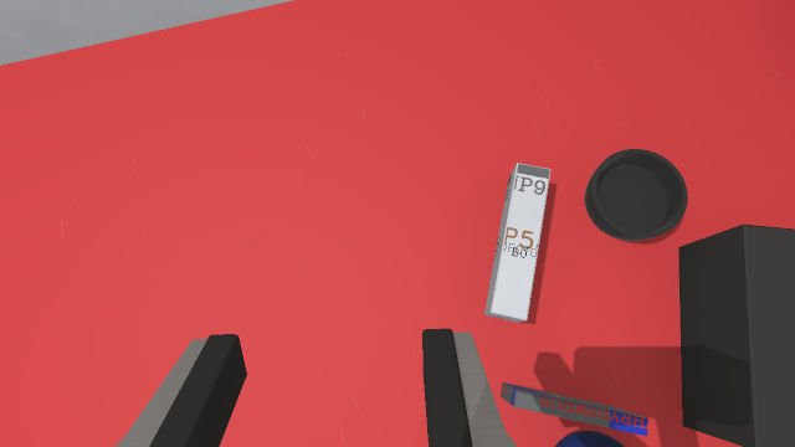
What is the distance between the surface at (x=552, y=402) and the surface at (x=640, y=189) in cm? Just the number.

13.7

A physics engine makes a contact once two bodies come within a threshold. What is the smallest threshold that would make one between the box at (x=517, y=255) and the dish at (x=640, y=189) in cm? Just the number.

2.5

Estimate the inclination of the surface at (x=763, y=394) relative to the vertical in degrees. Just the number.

90

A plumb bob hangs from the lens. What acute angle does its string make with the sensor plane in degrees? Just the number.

76

